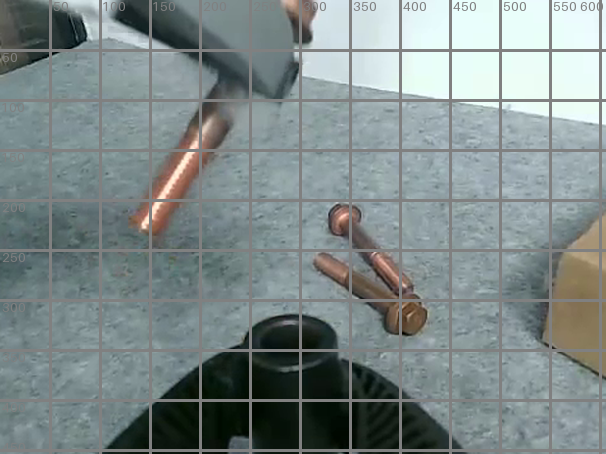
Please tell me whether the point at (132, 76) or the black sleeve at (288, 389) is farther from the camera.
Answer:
The point at (132, 76)
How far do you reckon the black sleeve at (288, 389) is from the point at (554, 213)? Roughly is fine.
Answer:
27 centimetres
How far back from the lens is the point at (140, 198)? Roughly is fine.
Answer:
39 centimetres
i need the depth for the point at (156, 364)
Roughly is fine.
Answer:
27 centimetres
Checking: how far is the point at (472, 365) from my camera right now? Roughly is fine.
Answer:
24 centimetres
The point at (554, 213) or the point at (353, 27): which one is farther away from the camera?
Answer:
The point at (353, 27)
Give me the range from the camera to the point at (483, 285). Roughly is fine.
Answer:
29 centimetres
